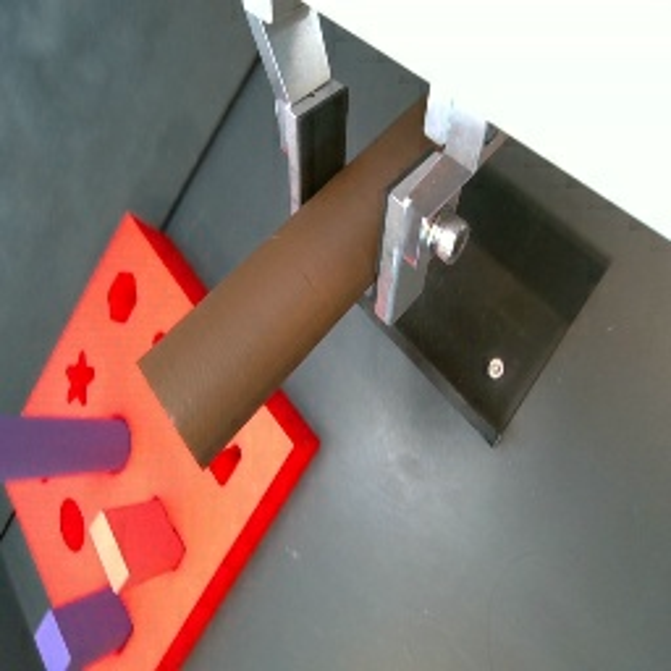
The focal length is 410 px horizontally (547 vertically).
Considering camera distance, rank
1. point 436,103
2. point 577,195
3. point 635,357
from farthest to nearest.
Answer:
point 577,195 → point 635,357 → point 436,103

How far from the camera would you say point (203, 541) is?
0.980 feet

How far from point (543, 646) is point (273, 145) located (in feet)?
1.17

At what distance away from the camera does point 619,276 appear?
26.3 centimetres

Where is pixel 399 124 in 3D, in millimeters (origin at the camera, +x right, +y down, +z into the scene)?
(28, -61, 157)

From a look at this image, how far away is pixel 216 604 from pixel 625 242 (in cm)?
36.1

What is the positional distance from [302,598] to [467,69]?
311mm

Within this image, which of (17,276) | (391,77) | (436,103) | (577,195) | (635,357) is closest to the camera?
(436,103)

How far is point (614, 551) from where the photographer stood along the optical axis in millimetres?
247

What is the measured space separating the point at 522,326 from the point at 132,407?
304mm

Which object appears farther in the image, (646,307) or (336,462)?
(336,462)

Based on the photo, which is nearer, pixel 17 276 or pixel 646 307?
pixel 646 307

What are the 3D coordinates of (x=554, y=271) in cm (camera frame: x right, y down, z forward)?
(14.3, -3.2, 25.8)

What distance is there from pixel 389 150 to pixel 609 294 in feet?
0.66

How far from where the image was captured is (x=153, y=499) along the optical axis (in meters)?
0.31

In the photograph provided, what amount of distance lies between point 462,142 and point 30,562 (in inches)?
20.77

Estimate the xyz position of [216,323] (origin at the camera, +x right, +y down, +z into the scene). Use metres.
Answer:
(-0.032, -0.003, 0.118)

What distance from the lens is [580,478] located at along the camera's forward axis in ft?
0.85

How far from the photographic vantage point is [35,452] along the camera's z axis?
26.5 cm

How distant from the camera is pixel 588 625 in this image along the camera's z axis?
24.8 cm

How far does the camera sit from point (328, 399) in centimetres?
32.8

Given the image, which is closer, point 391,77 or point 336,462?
point 336,462

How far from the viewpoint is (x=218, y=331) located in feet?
0.38
